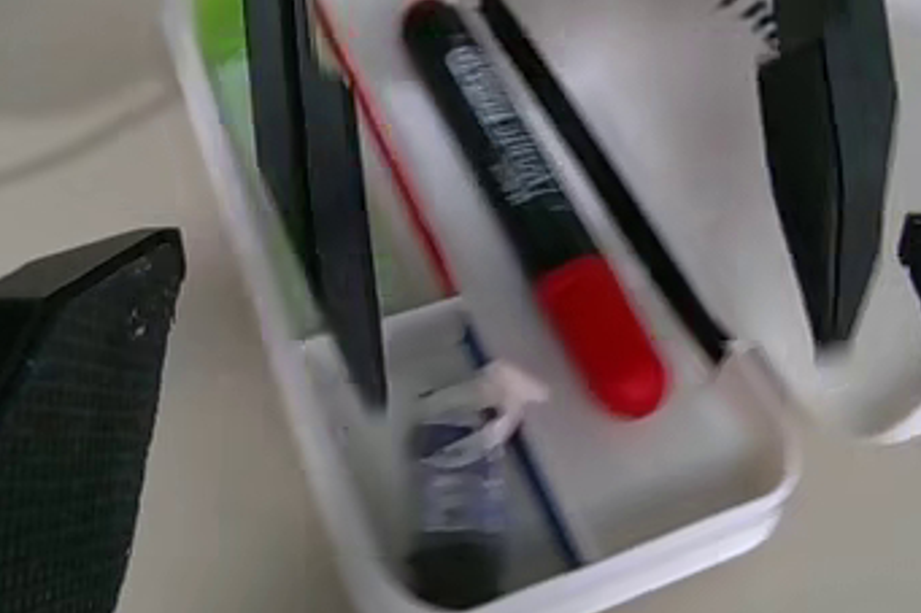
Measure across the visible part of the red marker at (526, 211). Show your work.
True size ≈ 1.6 cm
Endpoints: (504, 223), (563, 191)
Size in the image = √((563 - 504)² + (223 - 191)²) = 67 px
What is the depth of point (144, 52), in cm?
30.1
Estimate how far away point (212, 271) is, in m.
0.250
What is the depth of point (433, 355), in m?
0.232
